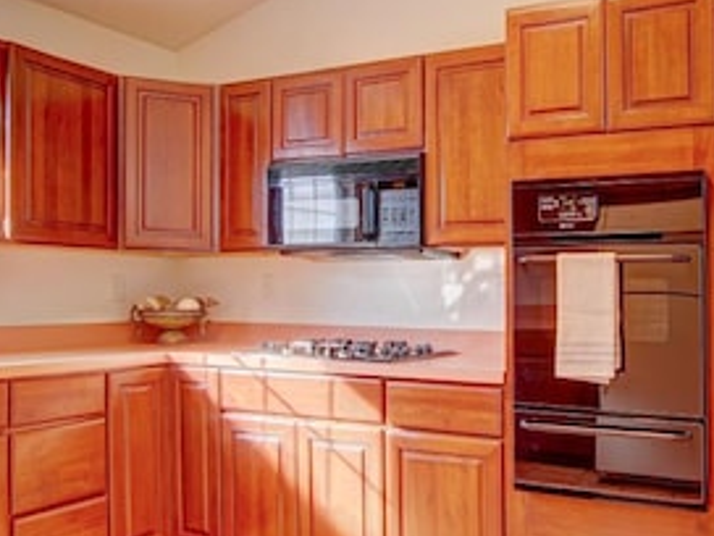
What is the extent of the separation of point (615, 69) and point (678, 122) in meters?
0.27

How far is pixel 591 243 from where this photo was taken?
7.71 feet

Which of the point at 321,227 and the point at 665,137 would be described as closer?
the point at 665,137

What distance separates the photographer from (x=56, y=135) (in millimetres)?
3378

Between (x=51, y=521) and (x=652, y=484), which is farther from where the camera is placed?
(x=51, y=521)

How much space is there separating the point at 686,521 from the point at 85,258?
9.79 feet

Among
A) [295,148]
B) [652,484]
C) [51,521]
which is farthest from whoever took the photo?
[295,148]

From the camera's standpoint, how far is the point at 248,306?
13.2 ft

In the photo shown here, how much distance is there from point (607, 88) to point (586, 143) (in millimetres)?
188

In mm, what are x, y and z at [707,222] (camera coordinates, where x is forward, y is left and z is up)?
(2145, -1074, 140)

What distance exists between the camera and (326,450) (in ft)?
9.55

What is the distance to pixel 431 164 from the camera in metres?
3.11

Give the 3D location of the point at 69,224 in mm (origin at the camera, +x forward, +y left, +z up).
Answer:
(3419, 1175, 180)

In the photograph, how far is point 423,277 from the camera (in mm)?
3435

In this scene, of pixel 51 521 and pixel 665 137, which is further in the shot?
pixel 51 521

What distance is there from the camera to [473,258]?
3.29 m

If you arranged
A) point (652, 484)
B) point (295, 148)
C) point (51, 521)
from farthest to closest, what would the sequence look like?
point (295, 148), point (51, 521), point (652, 484)

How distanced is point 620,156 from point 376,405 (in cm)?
125

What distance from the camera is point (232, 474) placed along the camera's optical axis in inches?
126

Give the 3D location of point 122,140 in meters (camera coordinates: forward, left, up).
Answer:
(3.59, 1.02, 0.57)

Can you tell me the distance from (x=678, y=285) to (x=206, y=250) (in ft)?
7.63

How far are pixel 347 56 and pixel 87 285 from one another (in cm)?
167

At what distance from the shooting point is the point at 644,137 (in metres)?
2.28
